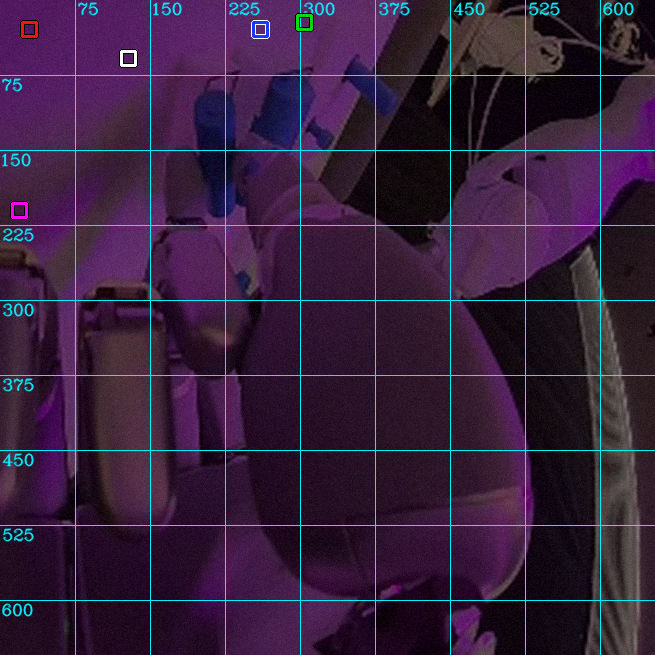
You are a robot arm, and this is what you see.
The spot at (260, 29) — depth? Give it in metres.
0.128 metres
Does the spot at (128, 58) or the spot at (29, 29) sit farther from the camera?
The spot at (128, 58)
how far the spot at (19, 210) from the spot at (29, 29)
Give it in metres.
0.048 metres
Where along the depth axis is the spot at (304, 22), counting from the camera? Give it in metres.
0.154 metres
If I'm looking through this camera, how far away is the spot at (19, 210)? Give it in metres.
0.075 metres
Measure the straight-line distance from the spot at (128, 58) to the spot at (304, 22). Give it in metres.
0.110 metres
